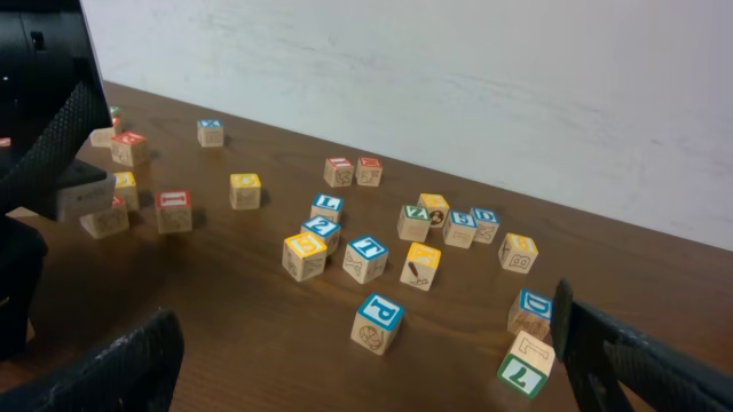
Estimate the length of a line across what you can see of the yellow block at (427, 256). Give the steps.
Real size ~ 2.8 cm
Opposite edges: (410, 250), (439, 260)
Size in the image = sqrt((439 - 410)**2 + (260 - 250)**2) = 31 px
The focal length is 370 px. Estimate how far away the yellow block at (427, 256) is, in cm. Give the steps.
Depth = focal length * real size / size in the image = 370 * 2.8 / 31 = 33.4 cm
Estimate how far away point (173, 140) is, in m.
0.53
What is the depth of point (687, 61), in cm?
48.1
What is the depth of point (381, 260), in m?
0.36
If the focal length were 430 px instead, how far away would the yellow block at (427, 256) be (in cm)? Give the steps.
Depth = focal length * real size / size in the image = 430 * 2.8 / 31 = 38.8 cm
